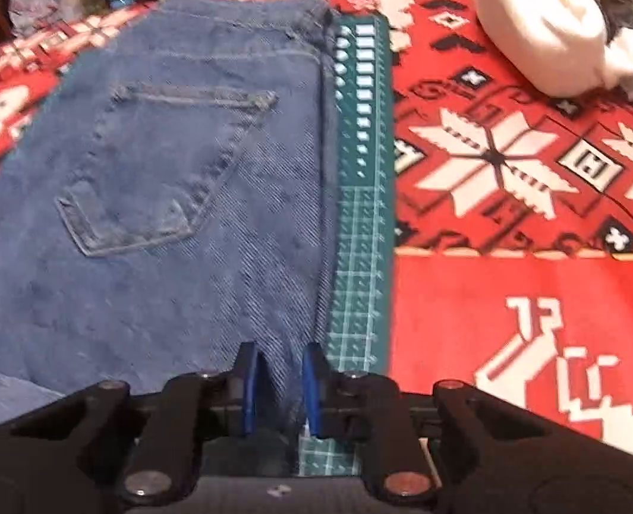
**The jeans at (175, 214) is how far from the camera?
A: 8 in
B: 36 in
C: 17 in**
A: 8 in

**Which of these two is further from the camera: the mat at (362, 153), pixel (24, 20)?
A: pixel (24, 20)
B: the mat at (362, 153)**
A: pixel (24, 20)

**Need to know if pixel (217, 334) is further from the camera than pixel (405, 169).
A: Yes
B: No**
B: No

**distance from camera to pixel (90, 415)?
A: 6 in
B: 3 in**
B: 3 in

**So how far away from us is pixel (299, 56) in this picture?
A: 14 in
B: 10 in
C: 7 in
D: 5 in**
B: 10 in

